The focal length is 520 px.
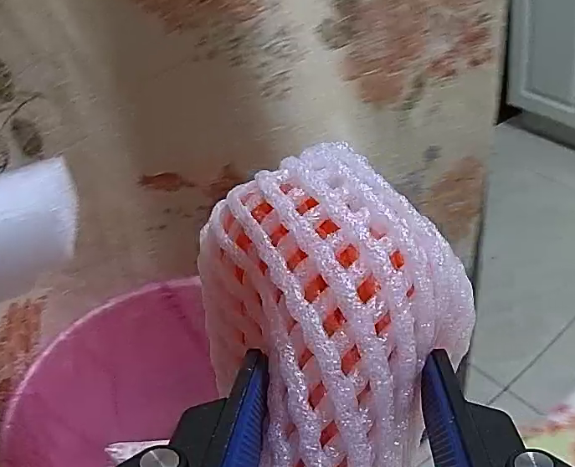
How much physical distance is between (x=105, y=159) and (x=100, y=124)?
0.03 meters

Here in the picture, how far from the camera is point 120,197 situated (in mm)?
372

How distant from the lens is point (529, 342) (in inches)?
42.69

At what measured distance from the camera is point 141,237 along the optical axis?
39.6 centimetres

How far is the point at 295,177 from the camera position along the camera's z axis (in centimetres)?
13.7

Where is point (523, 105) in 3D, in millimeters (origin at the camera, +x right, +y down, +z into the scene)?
(898, -501, 1797)

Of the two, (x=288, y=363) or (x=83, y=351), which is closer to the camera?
(x=288, y=363)

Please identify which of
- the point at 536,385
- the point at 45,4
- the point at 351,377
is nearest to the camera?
the point at 351,377

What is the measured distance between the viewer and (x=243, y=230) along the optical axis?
5.22 inches

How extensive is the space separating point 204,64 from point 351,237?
0.791ft

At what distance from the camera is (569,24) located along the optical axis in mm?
1456

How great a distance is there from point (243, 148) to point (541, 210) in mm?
1368

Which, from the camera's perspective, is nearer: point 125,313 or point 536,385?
point 125,313

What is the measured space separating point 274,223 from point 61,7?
0.26 meters

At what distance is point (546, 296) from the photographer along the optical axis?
118.3 centimetres

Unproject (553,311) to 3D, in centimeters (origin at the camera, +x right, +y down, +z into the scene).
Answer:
(65.1, 19.4, 114.1)

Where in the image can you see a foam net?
(336, 323)

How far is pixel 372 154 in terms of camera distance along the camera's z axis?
46.6 cm
